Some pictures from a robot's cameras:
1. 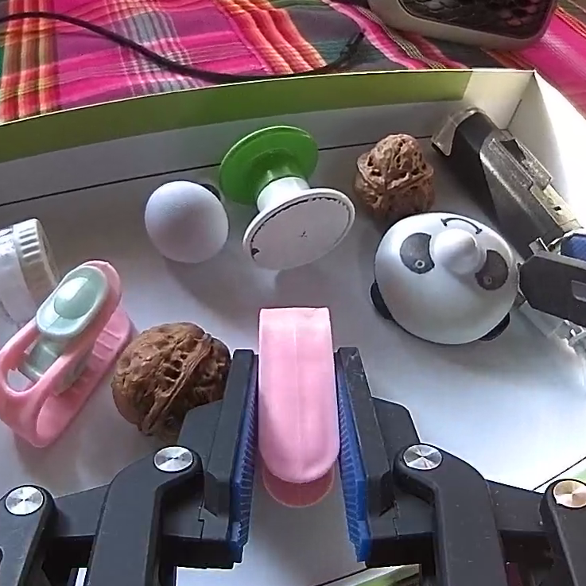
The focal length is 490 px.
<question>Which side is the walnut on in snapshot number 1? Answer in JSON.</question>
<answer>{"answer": "left"}</answer>
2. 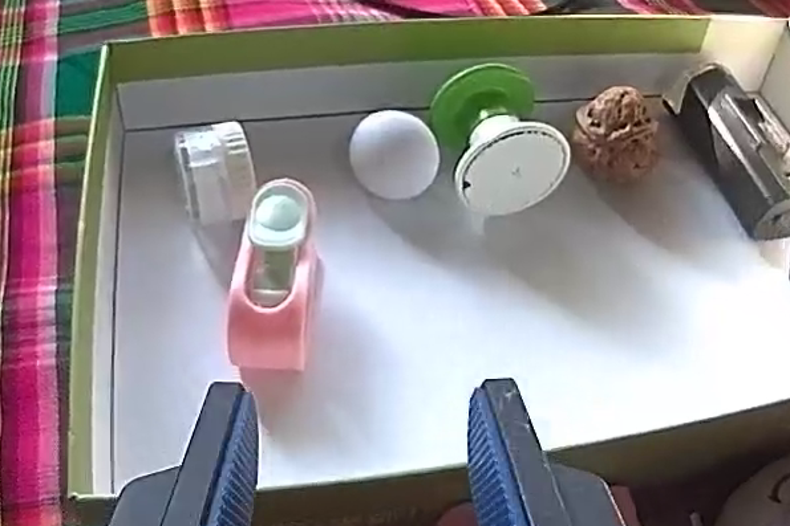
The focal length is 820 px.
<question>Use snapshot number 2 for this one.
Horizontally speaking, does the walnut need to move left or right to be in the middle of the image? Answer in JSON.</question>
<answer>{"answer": "left"}</answer>
